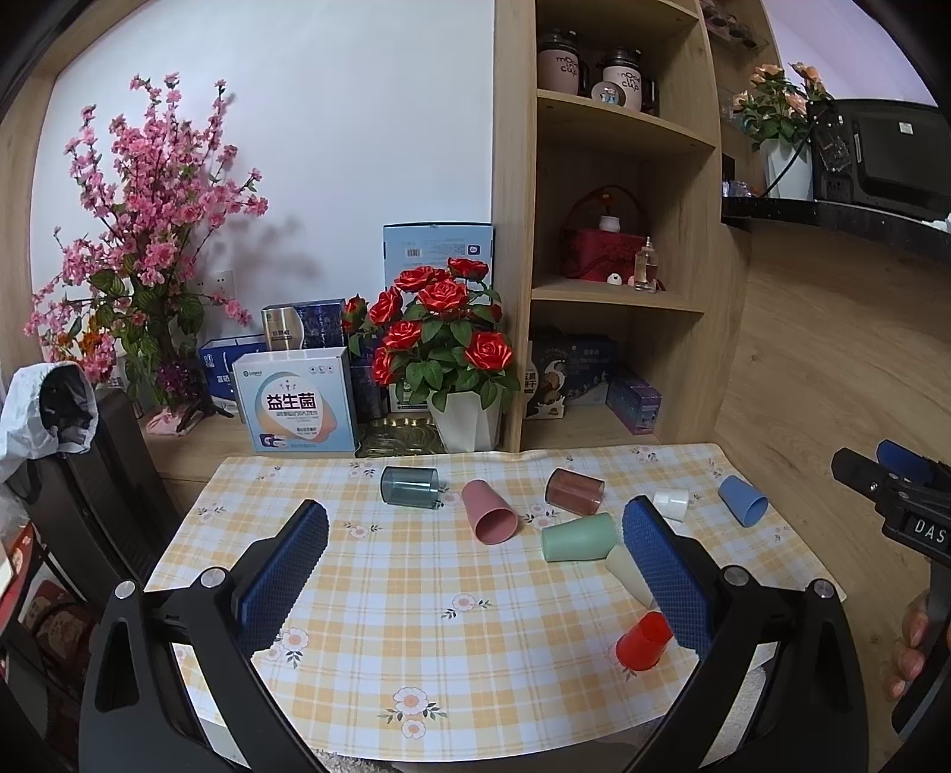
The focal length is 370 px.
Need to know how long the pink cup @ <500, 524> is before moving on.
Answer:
approximately 11.4 centimetres
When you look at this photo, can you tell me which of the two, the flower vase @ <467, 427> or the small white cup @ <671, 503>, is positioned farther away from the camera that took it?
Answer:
the flower vase
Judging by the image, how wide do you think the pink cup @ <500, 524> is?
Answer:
approximately 6.4 centimetres
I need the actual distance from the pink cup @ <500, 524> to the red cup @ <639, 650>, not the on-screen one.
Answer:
approximately 31.1 centimetres
